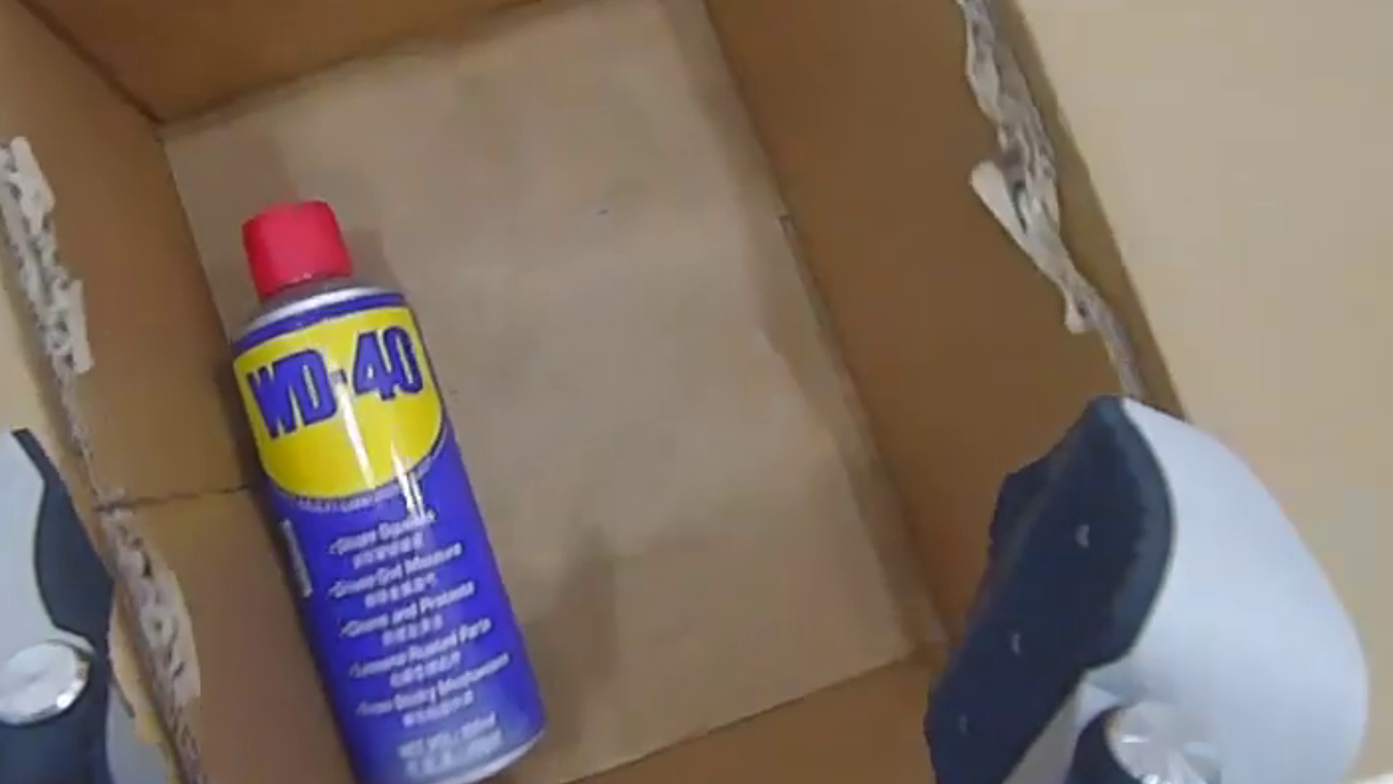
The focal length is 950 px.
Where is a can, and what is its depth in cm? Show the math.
Position in the image: (370, 491)
Opposite edges: (279, 529), (463, 467)
Apparent size = √((463 − 279)² + (529 − 467)²) = 194 px
Real size ≈ 6.1 cm
Depth = focal length × real size / apparent size = 950 × 6.1 / 194 = 29.9 cm
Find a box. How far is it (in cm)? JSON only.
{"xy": [1197, 68], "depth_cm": 20.8}
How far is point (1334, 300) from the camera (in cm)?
20.3
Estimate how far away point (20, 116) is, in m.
0.226
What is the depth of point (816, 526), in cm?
36.2
